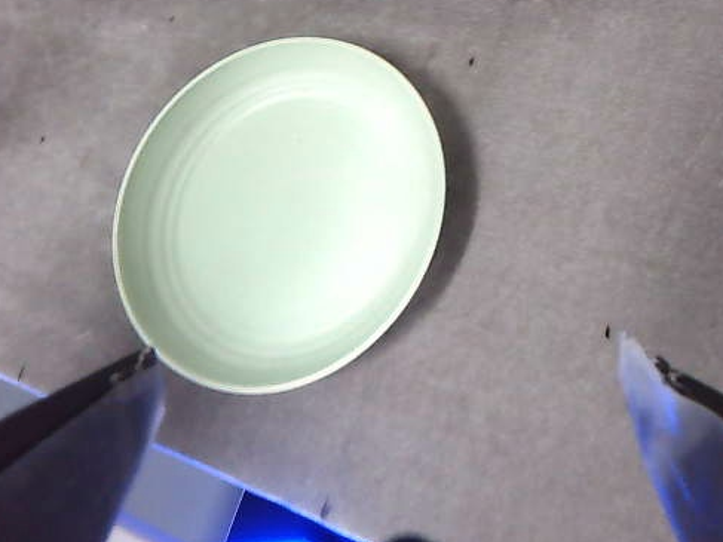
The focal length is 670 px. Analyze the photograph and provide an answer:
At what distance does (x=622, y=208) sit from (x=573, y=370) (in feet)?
0.269

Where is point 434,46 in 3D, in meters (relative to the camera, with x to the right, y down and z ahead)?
(0.041, -0.128, 0.375)

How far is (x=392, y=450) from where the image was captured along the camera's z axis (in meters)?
0.336

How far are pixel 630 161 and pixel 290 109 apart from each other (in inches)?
7.58

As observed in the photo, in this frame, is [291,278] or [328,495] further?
[291,278]

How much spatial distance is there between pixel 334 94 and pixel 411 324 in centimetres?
14.0

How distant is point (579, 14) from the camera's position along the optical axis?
0.347 meters

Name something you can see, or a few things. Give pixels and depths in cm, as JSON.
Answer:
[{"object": "plate", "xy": [279, 213], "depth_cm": 38.0}]

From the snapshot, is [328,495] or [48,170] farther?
[48,170]

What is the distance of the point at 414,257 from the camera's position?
13.35 inches

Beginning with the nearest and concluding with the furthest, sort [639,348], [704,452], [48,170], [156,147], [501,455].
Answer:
[704,452] → [639,348] → [501,455] → [156,147] → [48,170]

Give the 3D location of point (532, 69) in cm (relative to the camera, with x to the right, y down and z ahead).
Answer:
(9.1, -10.8, 35.0)

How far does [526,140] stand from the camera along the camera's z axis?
13.51 inches

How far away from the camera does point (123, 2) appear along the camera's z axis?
47.2 centimetres

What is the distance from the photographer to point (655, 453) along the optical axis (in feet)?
0.377

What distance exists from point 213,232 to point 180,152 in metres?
0.055

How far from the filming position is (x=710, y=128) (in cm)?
31.1

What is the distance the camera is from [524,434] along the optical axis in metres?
0.315
